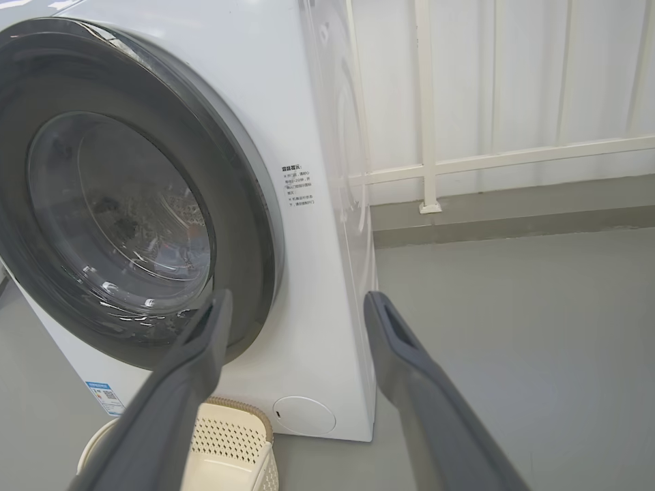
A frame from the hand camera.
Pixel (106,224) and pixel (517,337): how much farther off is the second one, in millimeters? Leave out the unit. 245
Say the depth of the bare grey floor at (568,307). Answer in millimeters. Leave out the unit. 784
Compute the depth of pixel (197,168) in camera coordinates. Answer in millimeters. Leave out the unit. 329
